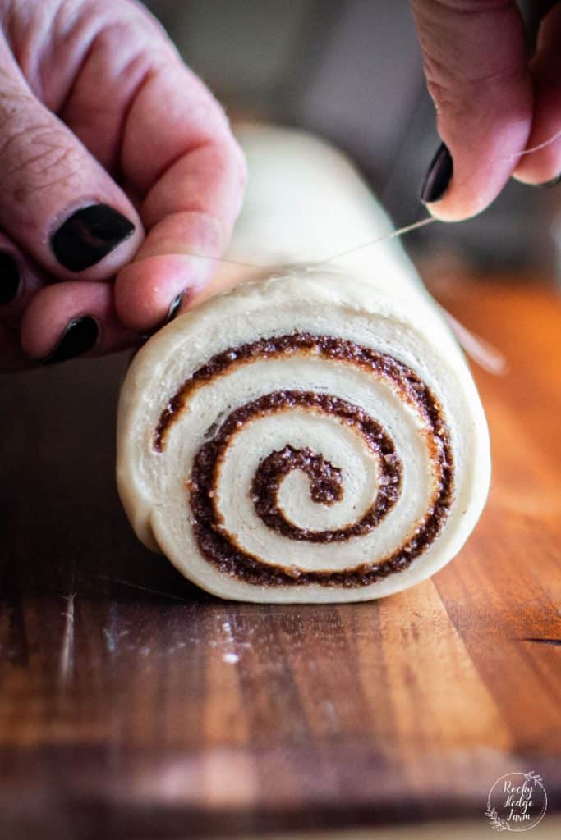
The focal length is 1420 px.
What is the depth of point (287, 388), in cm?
26.6
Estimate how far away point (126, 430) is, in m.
0.264
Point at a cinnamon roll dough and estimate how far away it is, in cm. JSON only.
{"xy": [305, 407], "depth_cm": 26.6}
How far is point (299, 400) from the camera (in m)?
0.267
